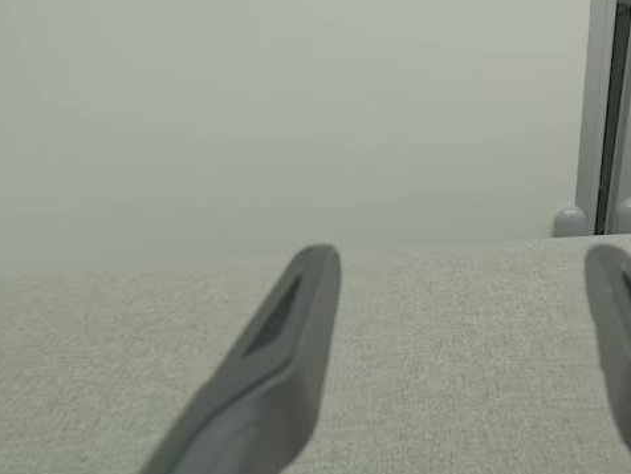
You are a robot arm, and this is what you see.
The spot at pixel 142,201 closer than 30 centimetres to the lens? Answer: No
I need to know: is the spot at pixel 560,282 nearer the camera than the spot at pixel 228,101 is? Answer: Yes
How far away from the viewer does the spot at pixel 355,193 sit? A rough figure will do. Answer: The spot at pixel 355,193 appears at a camera distance of 76 centimetres.
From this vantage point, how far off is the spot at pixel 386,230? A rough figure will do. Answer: Measured from the camera, the spot at pixel 386,230 is 77 centimetres away.
